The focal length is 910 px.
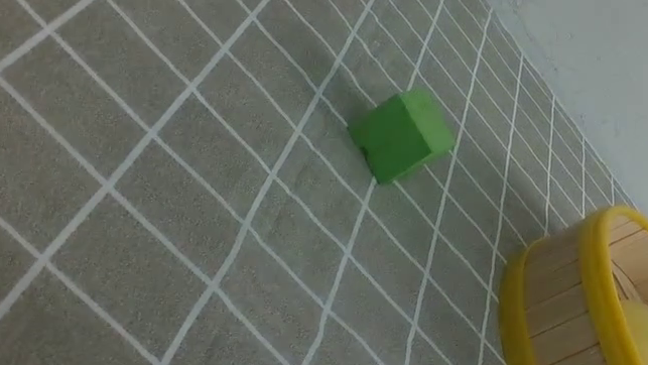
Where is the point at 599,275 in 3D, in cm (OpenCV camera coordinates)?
(13.2, 4.5, 42.6)

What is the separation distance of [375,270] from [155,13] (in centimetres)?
13.3

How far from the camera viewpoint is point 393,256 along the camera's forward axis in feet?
1.306

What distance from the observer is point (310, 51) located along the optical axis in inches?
17.15

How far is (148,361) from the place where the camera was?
26.0cm

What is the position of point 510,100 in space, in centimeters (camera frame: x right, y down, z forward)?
(13.3, -5.9, 64.4)

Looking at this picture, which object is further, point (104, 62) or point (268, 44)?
point (268, 44)

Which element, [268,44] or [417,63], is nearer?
[268,44]

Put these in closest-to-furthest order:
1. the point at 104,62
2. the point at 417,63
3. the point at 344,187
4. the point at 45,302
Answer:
the point at 45,302 < the point at 104,62 < the point at 344,187 < the point at 417,63

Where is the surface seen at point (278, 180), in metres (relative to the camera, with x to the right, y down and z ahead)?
(-0.017, -0.001, 0.357)

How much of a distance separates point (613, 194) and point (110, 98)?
52.4 centimetres

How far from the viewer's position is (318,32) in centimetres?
45.5

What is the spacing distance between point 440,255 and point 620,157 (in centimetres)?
36.1

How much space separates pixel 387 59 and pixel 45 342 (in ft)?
1.013

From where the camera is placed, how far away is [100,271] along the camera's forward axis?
0.264 metres

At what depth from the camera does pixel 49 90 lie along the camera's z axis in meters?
0.287

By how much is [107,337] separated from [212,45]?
15.3 cm

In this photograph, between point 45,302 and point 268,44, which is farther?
point 268,44

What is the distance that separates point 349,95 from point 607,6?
335 millimetres

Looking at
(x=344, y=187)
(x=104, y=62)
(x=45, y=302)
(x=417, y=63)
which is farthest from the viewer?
(x=417, y=63)

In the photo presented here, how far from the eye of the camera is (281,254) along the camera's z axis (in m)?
0.334

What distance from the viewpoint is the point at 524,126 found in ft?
2.099

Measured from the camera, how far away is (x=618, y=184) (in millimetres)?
761
